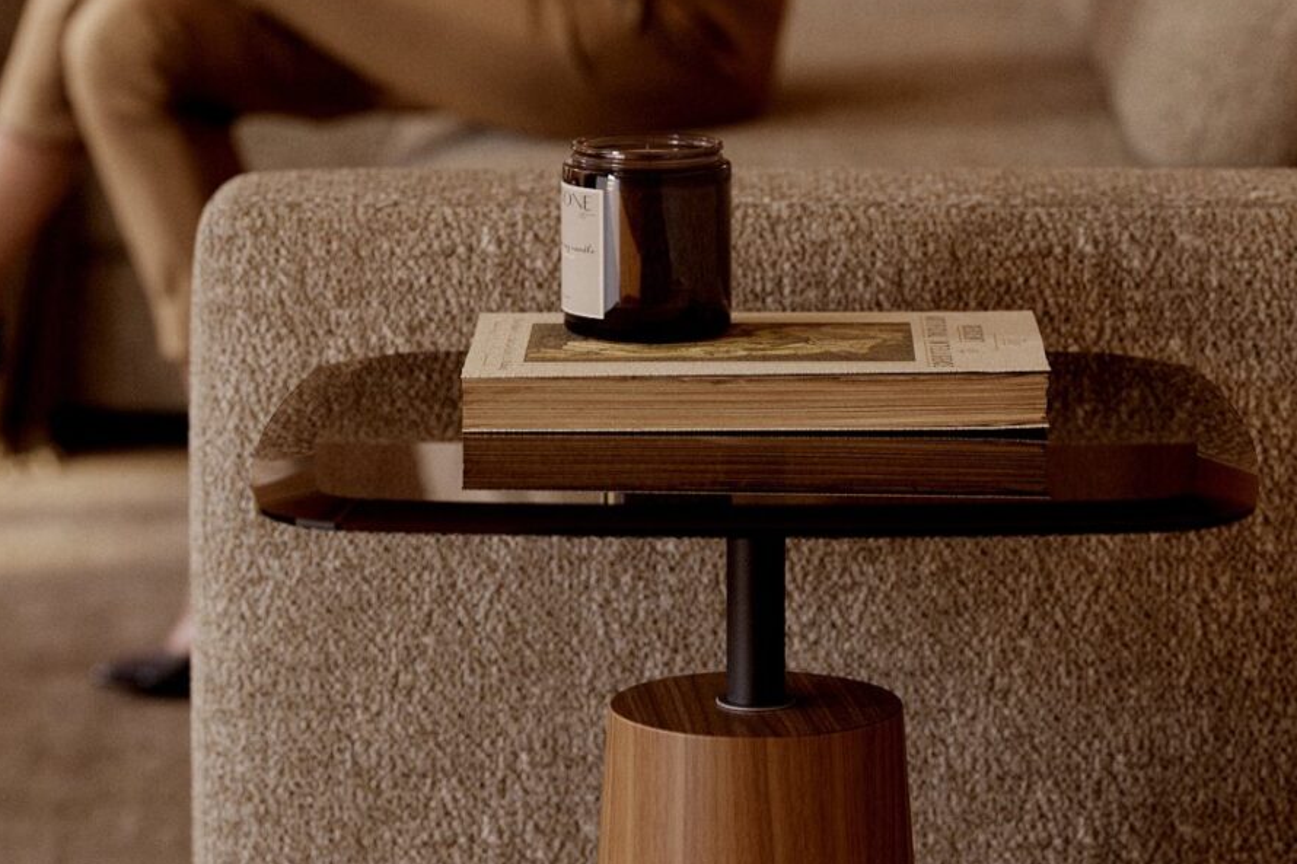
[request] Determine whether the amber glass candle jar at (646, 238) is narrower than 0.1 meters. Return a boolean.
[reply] true
